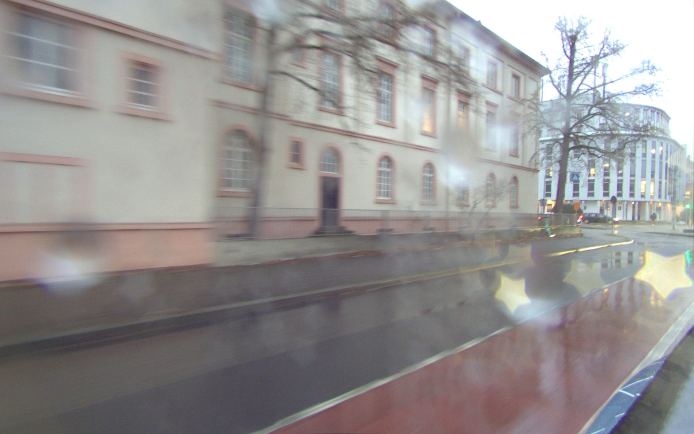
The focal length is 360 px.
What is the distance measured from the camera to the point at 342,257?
34.1ft

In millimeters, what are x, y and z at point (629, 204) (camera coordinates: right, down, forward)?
(52905, -1423, 66050)

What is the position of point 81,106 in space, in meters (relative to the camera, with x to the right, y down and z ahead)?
(-4.88, -1.90, 6.69)

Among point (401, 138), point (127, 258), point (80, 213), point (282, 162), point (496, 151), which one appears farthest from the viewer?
point (496, 151)

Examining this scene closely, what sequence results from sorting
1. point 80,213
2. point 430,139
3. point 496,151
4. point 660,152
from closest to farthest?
point 80,213 < point 430,139 < point 496,151 < point 660,152

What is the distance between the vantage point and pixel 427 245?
13.4 metres

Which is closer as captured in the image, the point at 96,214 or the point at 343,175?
the point at 96,214

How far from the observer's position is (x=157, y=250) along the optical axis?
24.7 feet

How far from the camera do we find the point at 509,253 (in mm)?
12641

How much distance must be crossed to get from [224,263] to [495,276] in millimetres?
6539

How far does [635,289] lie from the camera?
7.23 meters

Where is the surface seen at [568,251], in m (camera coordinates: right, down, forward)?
(9.08, 1.47, 14.40)

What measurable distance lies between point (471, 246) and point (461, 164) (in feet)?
30.8

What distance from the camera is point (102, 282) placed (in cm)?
667

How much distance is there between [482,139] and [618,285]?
17679 mm

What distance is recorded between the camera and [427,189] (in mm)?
20375

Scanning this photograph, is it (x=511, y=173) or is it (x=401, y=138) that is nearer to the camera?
(x=401, y=138)

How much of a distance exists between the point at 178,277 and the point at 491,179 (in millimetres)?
22438

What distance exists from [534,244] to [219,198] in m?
13.2

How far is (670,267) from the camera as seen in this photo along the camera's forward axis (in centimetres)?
1046

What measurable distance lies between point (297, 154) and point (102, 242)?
9.21 metres

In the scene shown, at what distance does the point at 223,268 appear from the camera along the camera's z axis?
8199 mm

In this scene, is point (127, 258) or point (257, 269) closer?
point (127, 258)
